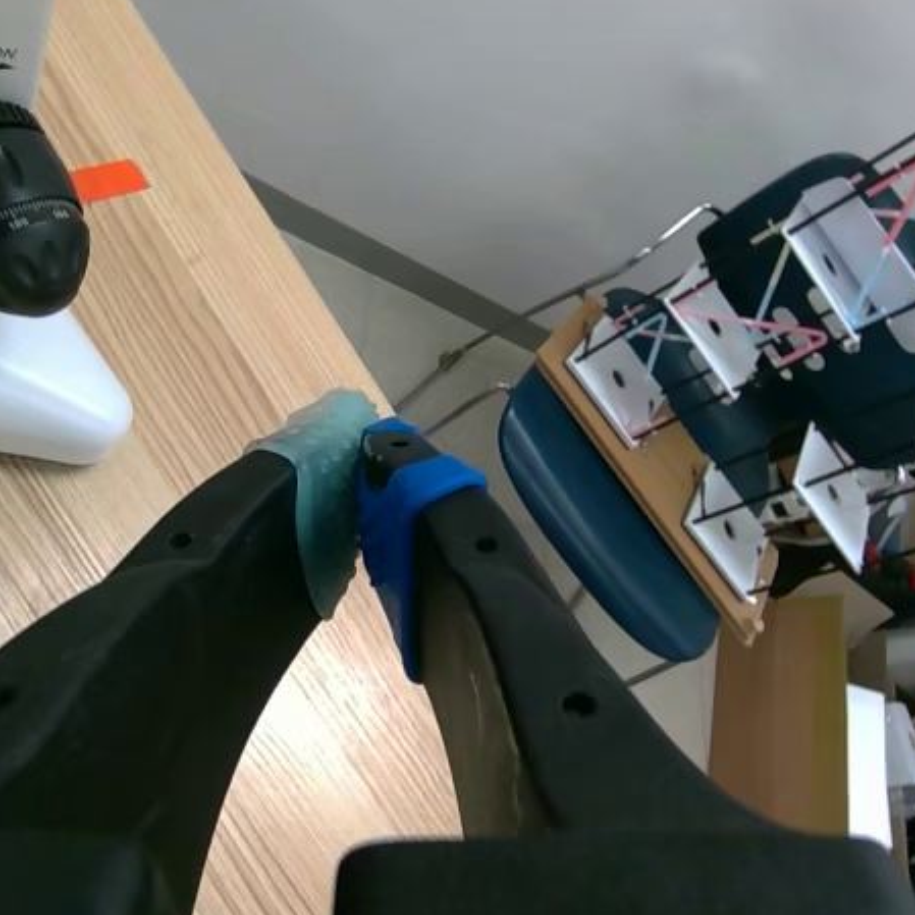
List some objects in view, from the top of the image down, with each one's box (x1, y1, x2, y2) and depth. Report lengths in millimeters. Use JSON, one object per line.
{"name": "orange tape", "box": [69, 159, 149, 204], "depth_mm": 436}
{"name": "wooden board", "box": [536, 298, 766, 644], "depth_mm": 1124}
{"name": "blue chair", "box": [428, 369, 719, 685], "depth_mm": 1026}
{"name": "cardboard box", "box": [709, 595, 897, 850], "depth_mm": 1542}

